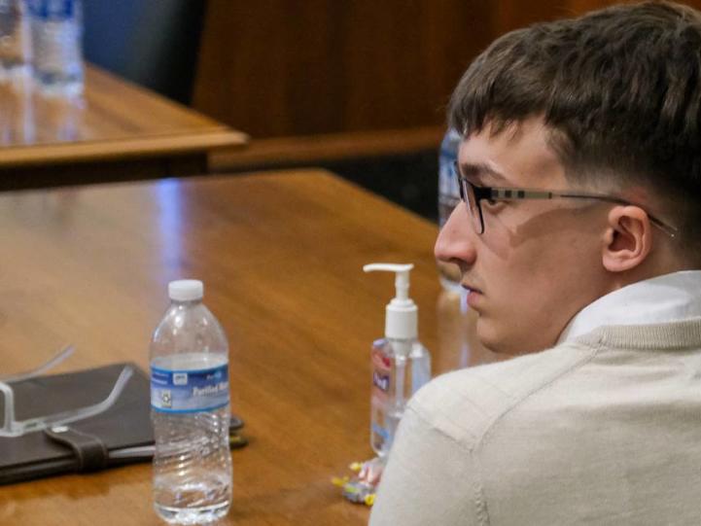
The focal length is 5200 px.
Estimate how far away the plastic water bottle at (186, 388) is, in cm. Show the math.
Edges: (186, 279), (194, 525)
Real size ≈ 19.5 cm
Apparent size = sqrt((194 - 186)^2 + (525 - 279)^2) = 246 px
Distance = focal length * real size / apparent size = 5200 * 19.5 / 246 = 412.2 cm
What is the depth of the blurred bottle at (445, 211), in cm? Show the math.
Edges: (450, 129), (449, 289)
Real size ≈ 14.4 cm
Apparent size = sqrt((450 - 449)^2 + (289 - 129)^2) = 160 px
Distance = focal length * real size / apparent size = 5200 * 14.4 / 160 = 468.0 cm
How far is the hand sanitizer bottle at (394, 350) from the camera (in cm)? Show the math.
Edges: (376, 263), (384, 458)
Real size ≈ 15.9 cm
Apparent size = sqrt((384 - 376)^2 + (458 - 263)^2) = 195 px
Distance = focal length * real size / apparent size = 5200 * 15.9 / 195 = 424.0 cm
